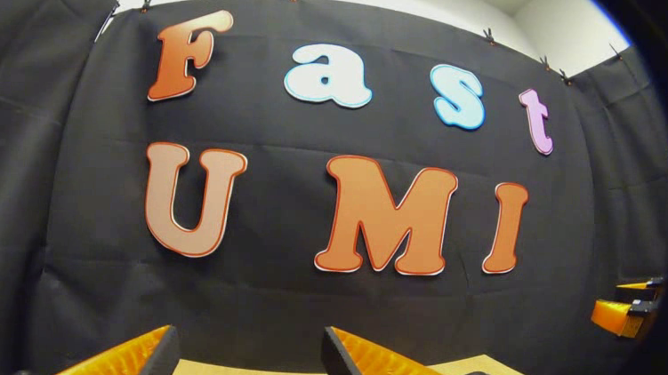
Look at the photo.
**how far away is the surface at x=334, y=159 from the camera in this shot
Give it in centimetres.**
66.1cm

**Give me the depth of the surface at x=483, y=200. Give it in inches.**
29.2in

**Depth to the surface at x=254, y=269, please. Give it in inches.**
25.1in

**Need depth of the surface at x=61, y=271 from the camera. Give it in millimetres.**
479mm

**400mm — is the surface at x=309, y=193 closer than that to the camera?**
no

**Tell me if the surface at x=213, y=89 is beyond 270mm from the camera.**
yes

